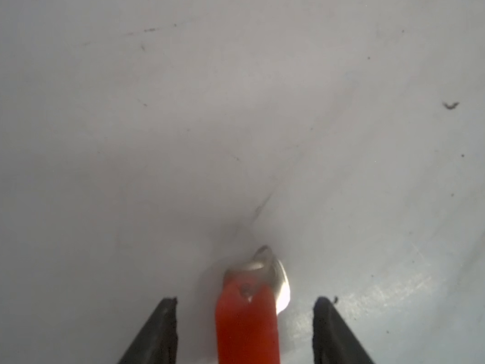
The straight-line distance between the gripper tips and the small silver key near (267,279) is 0.9 inches.
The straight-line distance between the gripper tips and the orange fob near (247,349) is 0.8 inches.
